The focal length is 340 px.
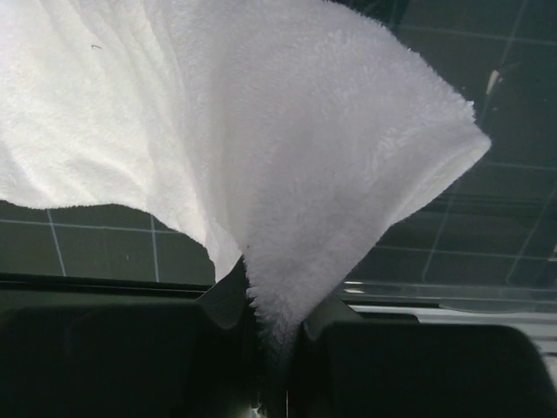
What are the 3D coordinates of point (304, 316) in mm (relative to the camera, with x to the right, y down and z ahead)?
(5, 22, 70)

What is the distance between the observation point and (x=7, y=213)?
1.172ft

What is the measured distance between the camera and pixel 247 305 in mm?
83

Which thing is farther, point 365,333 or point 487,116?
point 487,116

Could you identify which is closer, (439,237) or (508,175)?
(508,175)

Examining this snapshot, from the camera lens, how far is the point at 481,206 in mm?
361

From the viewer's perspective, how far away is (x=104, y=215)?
1.178 ft

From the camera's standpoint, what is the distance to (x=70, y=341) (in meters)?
0.031

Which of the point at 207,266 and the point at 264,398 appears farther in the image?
the point at 207,266

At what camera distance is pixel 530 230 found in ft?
1.231

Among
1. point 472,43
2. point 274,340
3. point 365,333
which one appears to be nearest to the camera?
point 365,333

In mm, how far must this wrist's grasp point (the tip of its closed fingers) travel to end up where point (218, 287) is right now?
60

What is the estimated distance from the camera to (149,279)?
0.403 metres

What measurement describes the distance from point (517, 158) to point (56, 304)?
0.402 meters

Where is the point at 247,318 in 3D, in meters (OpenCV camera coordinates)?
(-0.008, 0.026, 0.082)

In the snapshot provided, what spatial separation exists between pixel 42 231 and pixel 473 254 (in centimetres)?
48.3

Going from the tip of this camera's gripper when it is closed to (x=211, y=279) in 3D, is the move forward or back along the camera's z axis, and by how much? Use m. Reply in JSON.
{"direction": "forward", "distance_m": 0.255}

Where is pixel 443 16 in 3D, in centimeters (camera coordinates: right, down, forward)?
(13.4, -15.7, 27.6)

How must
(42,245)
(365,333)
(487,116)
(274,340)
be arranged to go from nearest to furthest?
(365,333)
(274,340)
(487,116)
(42,245)

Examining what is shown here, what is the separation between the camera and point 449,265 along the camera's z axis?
0.398m

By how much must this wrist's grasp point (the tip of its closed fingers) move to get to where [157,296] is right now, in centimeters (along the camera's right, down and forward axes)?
(-14.6, 8.9, 26.4)

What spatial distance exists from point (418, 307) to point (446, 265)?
0.227ft

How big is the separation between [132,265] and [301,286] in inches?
13.74

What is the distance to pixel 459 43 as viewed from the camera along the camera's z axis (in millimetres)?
286

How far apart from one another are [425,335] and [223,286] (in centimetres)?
6.7

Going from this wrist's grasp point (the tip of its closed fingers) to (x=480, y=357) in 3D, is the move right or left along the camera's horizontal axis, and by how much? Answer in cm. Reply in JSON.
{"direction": "right", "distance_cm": 2.1}

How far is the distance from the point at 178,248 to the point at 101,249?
8.7 centimetres
